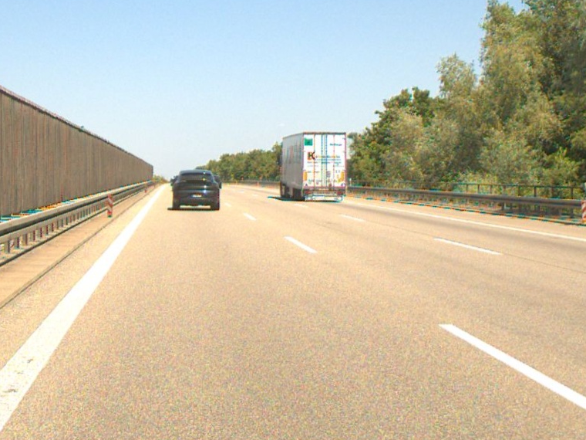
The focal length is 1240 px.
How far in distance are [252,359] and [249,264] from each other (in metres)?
11.1

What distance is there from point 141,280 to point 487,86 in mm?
54469

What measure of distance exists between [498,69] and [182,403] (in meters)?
65.6

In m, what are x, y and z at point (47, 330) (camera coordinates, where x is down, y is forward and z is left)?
(1.03, 12.20, 2.42)

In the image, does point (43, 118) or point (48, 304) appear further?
point (43, 118)

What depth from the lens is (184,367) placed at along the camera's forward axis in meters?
10.0

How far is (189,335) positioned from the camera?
12.1 m

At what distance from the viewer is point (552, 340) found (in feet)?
40.3

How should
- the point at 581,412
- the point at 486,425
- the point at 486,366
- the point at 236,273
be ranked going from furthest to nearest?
the point at 236,273, the point at 486,366, the point at 581,412, the point at 486,425

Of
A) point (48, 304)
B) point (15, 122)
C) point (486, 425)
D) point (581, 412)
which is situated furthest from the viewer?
point (15, 122)

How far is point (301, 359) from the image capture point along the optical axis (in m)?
10.5

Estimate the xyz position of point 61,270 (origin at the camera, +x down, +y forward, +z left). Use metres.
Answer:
(0.77, 19.59, 3.67)

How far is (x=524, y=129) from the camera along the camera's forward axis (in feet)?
235

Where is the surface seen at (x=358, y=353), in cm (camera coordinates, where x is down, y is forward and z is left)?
(111, 1100, -57)

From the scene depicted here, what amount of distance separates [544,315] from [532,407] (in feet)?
19.9

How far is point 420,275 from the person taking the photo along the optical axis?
20.2 meters

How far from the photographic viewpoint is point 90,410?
26.9 ft

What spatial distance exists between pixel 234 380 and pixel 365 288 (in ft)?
27.0

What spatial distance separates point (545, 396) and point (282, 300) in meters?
6.95

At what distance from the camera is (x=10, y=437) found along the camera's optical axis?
23.6 feet

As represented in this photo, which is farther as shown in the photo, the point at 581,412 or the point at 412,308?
the point at 412,308

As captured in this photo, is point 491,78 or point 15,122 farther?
point 491,78

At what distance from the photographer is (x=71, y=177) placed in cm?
4848
